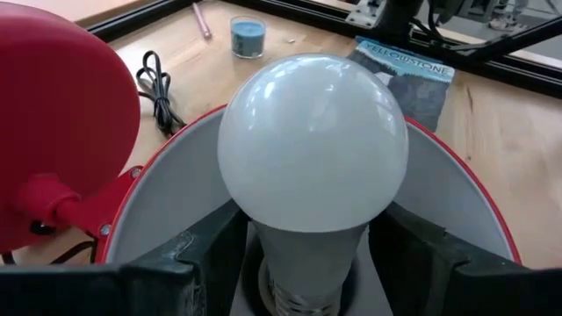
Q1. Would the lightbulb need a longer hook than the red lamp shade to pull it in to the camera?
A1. no

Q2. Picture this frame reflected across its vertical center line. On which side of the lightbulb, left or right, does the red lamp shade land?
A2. left

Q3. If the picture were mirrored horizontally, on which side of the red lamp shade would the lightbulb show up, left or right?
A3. right

